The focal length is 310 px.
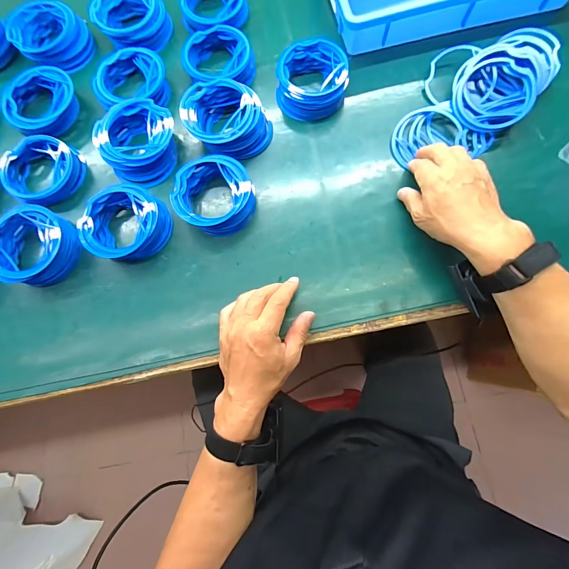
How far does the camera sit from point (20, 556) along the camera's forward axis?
0.91 meters

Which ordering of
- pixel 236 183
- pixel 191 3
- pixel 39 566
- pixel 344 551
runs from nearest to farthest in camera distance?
pixel 344 551, pixel 236 183, pixel 191 3, pixel 39 566

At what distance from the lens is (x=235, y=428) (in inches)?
12.99

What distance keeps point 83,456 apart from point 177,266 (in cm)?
117.4

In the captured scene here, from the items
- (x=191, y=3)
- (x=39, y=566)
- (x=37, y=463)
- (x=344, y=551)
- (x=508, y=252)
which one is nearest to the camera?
(x=344, y=551)

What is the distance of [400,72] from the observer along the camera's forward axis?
481 millimetres

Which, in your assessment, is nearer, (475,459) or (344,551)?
(344,551)

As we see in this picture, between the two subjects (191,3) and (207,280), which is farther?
(191,3)

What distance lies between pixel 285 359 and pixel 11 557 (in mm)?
1199

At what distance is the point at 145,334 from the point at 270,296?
175mm

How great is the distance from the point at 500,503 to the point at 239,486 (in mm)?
1099

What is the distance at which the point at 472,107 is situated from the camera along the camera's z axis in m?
0.42

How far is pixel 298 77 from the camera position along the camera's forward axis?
478 millimetres

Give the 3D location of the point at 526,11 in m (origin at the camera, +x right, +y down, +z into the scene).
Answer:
(0.357, -0.402, 0.456)

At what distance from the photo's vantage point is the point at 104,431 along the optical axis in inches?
47.52

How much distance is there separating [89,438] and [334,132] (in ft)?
4.49

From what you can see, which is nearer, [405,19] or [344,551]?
[344,551]

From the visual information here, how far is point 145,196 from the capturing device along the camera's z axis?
0.41 meters

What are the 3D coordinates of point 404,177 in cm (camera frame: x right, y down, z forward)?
(16.6, -14.8, 42.9)

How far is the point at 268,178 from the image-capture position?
439mm

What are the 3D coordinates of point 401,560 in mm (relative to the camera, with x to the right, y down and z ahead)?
(81, 191, 211)

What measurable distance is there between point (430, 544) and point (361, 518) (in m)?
0.06

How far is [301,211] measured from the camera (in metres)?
0.42
